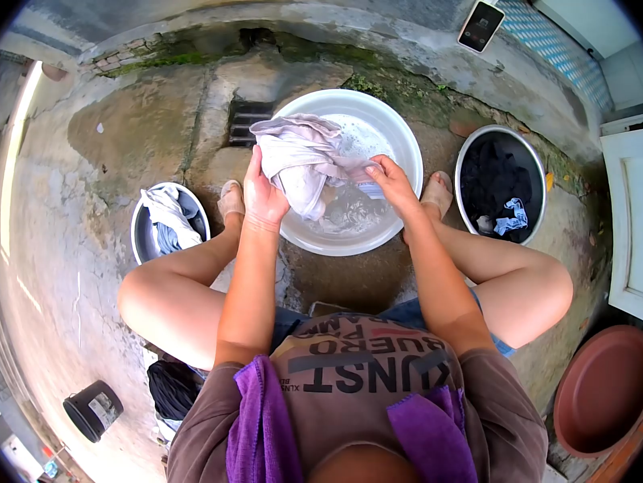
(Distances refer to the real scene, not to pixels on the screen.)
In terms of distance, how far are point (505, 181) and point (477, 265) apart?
357mm

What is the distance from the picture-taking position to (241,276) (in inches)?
14.40

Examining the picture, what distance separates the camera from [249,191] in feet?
1.214

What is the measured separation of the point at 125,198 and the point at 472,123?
1.360 m

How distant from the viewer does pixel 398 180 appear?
41.4 cm

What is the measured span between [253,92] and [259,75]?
0.071 meters

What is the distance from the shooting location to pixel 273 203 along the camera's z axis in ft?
1.265

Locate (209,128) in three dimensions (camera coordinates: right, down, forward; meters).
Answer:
(-0.422, -0.425, 0.799)

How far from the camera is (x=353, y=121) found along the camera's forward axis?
23.64 inches

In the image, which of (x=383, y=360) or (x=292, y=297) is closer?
(x=383, y=360)

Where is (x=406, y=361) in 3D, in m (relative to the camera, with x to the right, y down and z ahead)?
(0.091, 0.129, 0.234)

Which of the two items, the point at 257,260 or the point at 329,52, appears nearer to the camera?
the point at 257,260

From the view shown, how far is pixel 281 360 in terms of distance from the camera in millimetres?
253

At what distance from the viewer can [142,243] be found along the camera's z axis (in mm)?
747

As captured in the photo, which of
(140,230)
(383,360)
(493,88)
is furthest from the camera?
(140,230)

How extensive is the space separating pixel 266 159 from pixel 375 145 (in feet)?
1.184

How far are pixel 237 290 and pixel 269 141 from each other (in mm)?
228

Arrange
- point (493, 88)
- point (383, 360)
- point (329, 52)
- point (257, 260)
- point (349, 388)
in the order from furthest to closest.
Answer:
point (329, 52)
point (493, 88)
point (257, 260)
point (383, 360)
point (349, 388)

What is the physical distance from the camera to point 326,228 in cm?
63.8

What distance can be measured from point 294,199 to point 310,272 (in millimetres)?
417

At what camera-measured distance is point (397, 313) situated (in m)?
0.487

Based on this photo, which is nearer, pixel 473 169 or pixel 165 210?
pixel 473 169

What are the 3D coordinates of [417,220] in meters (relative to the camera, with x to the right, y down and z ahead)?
(0.164, -0.036, 0.402)
